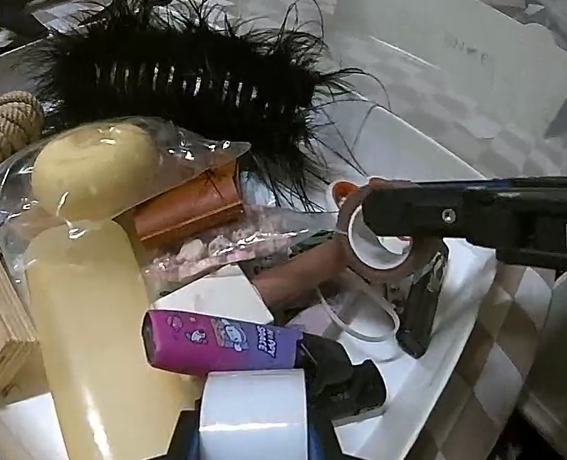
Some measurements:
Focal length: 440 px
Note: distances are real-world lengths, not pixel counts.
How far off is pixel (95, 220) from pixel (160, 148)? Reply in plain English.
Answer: About 44 mm, straight-line.
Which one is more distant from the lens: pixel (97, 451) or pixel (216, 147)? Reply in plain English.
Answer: The more distant is pixel (216, 147).
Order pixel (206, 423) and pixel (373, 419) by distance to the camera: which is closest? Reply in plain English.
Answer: Should be pixel (206, 423).
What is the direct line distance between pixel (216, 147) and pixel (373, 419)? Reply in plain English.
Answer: I'd say 141 mm.
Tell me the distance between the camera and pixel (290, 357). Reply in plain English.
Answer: I'd say 150 mm.
